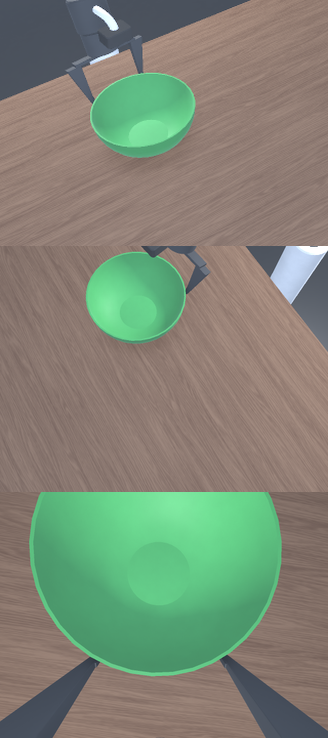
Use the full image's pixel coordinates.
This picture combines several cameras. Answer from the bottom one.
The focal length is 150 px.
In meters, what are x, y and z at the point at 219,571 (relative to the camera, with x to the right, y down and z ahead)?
(0.066, -0.052, 0.184)

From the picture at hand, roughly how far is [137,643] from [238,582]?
0.412 feet

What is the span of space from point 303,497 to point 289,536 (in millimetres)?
54

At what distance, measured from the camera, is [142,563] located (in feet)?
0.649

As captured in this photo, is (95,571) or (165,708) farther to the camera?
(165,708)

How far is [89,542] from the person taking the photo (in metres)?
0.168

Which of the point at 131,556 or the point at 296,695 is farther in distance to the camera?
the point at 296,695

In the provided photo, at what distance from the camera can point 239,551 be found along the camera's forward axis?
163 millimetres

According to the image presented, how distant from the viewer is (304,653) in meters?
0.217

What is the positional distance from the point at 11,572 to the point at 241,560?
275 millimetres

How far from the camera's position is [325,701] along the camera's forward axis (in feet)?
0.726

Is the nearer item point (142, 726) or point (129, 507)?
point (129, 507)

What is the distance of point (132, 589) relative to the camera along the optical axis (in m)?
0.199

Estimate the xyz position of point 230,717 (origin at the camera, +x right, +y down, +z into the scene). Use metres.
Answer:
(0.094, 0.143, 0.217)

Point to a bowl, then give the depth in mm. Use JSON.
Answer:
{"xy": [156, 573], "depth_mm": 199}

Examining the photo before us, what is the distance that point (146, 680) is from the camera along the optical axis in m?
0.209

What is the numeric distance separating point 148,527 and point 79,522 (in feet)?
0.252

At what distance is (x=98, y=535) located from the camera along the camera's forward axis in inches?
6.74
